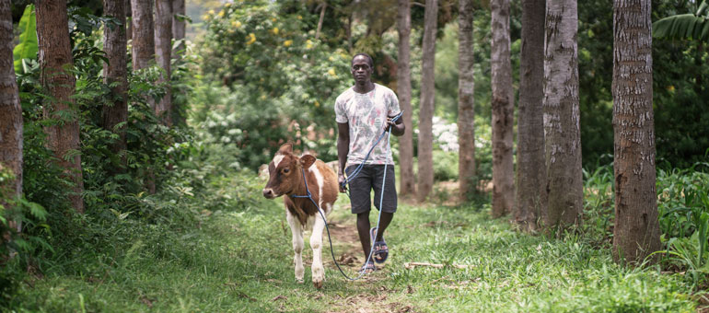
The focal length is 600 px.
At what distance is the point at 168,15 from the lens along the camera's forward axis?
35.1 feet

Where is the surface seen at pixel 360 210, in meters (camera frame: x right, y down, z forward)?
(0.07, 0.67, 7.40)

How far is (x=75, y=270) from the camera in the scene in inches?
197

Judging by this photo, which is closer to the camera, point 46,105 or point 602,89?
point 46,105

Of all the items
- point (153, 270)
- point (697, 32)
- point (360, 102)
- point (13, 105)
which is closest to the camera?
point (13, 105)

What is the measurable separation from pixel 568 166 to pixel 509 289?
2379 mm

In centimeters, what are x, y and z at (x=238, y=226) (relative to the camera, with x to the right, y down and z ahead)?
(-194, 118, 1002)

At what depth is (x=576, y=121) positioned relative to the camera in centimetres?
731

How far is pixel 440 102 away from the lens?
3959cm

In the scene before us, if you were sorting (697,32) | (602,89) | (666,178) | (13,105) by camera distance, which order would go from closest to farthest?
(13,105) < (666,178) < (697,32) < (602,89)

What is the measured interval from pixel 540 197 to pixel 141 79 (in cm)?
560

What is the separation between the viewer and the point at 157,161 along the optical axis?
8312mm

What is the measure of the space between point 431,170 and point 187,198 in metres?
8.32

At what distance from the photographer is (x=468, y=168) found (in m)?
14.3

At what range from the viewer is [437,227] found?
10.3 m

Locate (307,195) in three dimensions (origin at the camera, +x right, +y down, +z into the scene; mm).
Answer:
(-564, 465, 7098)

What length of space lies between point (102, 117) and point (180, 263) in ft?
7.83

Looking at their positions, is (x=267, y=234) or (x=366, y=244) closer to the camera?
(x=366, y=244)

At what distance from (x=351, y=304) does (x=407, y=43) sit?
11.4m

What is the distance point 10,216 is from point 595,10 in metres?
13.6

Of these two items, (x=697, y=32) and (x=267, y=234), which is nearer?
(x=267, y=234)

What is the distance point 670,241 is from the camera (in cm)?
571

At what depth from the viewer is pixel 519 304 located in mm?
4930
